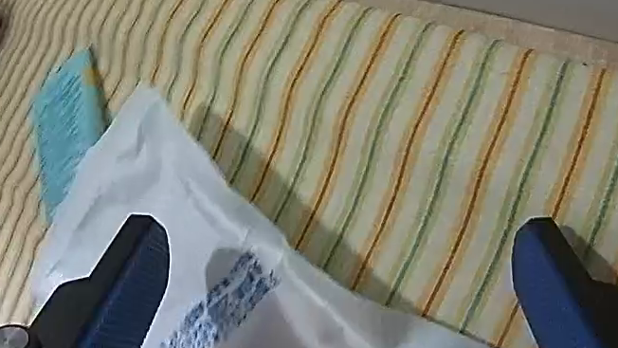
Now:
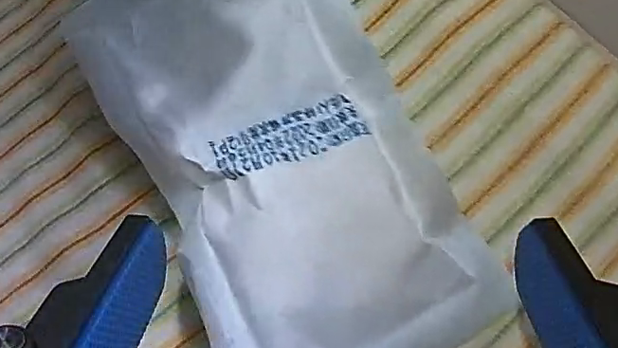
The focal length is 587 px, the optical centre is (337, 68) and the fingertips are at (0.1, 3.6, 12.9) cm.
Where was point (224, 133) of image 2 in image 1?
[169, 330]
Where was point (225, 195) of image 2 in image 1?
out of view
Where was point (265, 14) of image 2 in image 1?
[161, 203]
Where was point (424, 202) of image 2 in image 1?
[367, 325]
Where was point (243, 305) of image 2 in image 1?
out of view
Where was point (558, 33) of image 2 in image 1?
[458, 51]
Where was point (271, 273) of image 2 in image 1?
out of view
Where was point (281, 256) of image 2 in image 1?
out of view
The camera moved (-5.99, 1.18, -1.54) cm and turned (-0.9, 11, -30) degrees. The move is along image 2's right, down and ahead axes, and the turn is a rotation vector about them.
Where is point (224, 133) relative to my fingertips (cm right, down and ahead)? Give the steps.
Match in image 1: (169, 330)
Lens distortion: too large to triangulate
Depth ≈ 12.3 cm
Right of the camera = (x - centre x) × depth / focal length = (224 - 337) × 12.3 / 587 = -2.4 cm
Down from the camera = (y - centre y) × depth / focal length = (133 - 68) × 12.3 / 587 = 1.4 cm
Offset = (right, down, depth) - fingertips = (-2.4, 1.4, 12.3) - (0.1, 3.6, 12.9) = (-2.5, -2.2, -0.6) cm
If I closed now, would that point be between the fingertips? no
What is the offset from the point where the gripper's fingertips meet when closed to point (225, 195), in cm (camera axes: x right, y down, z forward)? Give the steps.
Match in image 1: out of view, so can't triangulate
Depth ≈ 11.7 cm
Right of the camera = (x - centre x) × depth / focal length = (225 - 337) × 11.7 / 587 = -2.2 cm
Down from the camera = (y - centre y) × depth / focal length = (195 - 68) × 11.7 / 587 = 2.5 cm
Offset = (right, down, depth) - fingertips = (-2.2, 2.5, 11.7) - (0.1, 3.6, 12.9) = (-2.3, -1.1, -1.2) cm
If I closed now, would that point be between the fingertips? maybe
